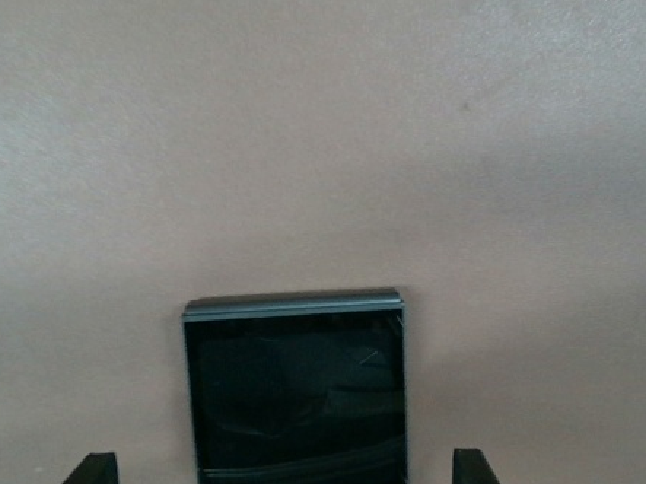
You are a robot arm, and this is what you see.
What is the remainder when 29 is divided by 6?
The remainder is 5.
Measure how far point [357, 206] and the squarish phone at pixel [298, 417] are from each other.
around 7.3 cm
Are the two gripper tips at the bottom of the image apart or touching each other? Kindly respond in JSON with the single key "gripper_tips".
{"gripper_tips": "apart"}
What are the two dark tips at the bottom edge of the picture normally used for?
They appear to be the fingers of a gripper, which are normally used for grasping and holding objects.
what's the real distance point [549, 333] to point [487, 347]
around 2.2 cm
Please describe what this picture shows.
The picture shows a squarish object with a glossy black face and a grey edge, resembling a folded phone, on a plain pinkish-beige surface, with two dark gripper tips visible at the bottom.
